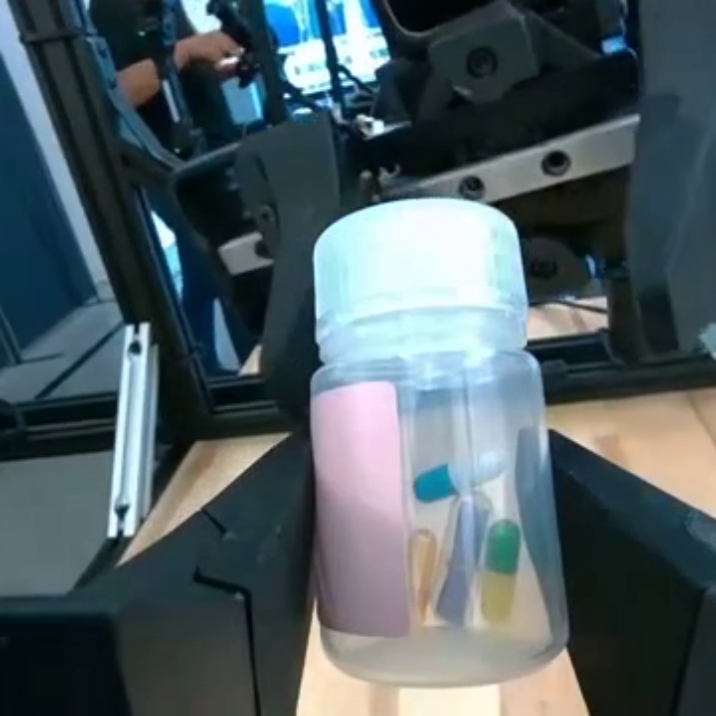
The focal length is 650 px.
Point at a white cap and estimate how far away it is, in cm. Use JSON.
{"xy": [412, 255], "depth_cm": 8.5}
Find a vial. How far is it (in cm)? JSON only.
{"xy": [438, 547], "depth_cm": 7.9}
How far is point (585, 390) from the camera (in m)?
0.461
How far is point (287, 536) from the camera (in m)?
0.073
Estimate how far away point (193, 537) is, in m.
0.068
